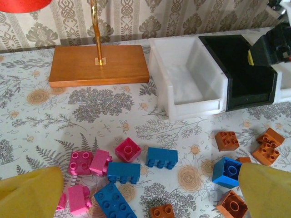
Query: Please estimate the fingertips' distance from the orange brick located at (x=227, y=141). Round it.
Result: It measures 27 cm.
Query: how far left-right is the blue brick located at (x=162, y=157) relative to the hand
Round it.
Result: Roughly 2 cm right for the blue brick located at (x=162, y=157).
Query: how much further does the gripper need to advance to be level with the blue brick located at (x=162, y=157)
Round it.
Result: Roughly 15 cm ahead of the tips.
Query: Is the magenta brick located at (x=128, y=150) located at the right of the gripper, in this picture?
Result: no
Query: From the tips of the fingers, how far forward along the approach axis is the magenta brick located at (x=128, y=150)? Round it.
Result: Approx. 17 cm.
